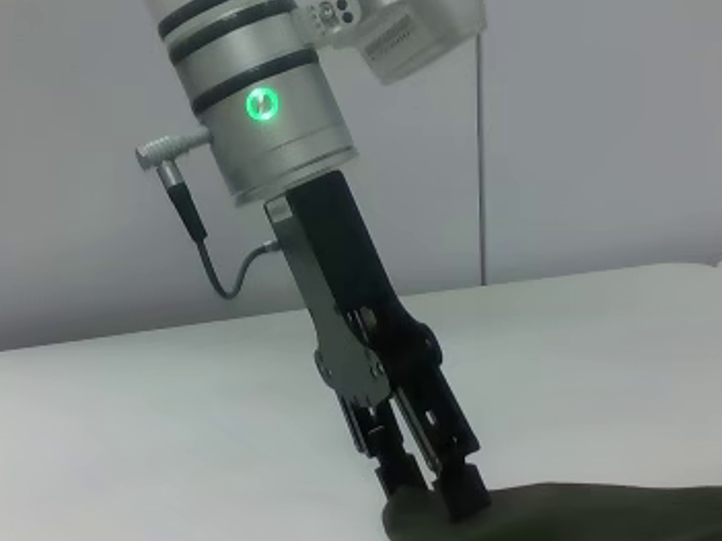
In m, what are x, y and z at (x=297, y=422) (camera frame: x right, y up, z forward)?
(-0.035, -0.084, 0.686)

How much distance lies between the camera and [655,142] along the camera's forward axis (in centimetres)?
91.8

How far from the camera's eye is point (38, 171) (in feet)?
2.70

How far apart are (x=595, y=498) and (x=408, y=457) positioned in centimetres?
8.7

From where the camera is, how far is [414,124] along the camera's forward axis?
34.25 inches

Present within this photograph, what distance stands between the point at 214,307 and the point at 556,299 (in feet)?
0.78

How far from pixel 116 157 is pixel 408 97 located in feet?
0.67

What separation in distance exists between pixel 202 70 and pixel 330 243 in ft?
0.30

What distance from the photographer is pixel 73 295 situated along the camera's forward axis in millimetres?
855

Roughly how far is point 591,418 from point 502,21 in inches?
12.29

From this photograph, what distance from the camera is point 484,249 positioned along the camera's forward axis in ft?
3.00

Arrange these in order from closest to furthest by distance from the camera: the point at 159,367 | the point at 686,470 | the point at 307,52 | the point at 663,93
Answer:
the point at 307,52
the point at 686,470
the point at 159,367
the point at 663,93

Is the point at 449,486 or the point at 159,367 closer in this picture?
the point at 449,486

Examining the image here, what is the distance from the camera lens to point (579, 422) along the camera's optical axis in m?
0.67

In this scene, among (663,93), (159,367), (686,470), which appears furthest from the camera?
(663,93)

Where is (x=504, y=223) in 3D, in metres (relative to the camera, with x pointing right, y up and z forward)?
(0.104, 0.034, 0.911)

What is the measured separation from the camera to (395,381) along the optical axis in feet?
1.75

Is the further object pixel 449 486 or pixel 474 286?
pixel 474 286

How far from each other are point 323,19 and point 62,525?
0.877ft

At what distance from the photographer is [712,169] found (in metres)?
0.94

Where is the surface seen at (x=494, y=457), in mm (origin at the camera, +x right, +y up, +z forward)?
(67, -94, 635)

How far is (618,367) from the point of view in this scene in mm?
741

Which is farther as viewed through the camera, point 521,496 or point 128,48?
point 128,48
